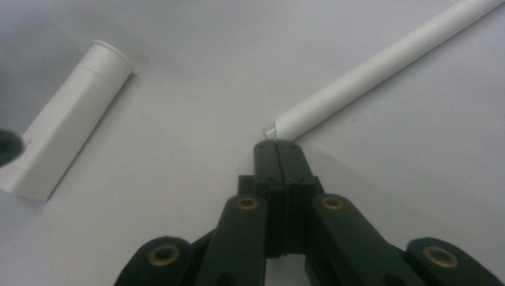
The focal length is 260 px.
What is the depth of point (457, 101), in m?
0.11
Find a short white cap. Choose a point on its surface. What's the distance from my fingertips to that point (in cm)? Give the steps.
Where the fingertips would meet: pixel (272, 163), depth ≈ 11.2 cm
Short white cap: pixel (66, 119), depth ≈ 13.2 cm
Ahead = object depth - fingertip depth = 13.2 - 11.2 = 2.0 cm
Right of the fingertips ≈ -10.5 cm
Down from the fingertips ≈ -2.1 cm
Distance = √(ahead² + right² + down²) = √(2.0² + (-10.5)² + (-2.1)²) = 10.9 cm
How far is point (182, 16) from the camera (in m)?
0.18
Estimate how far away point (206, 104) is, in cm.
14.3
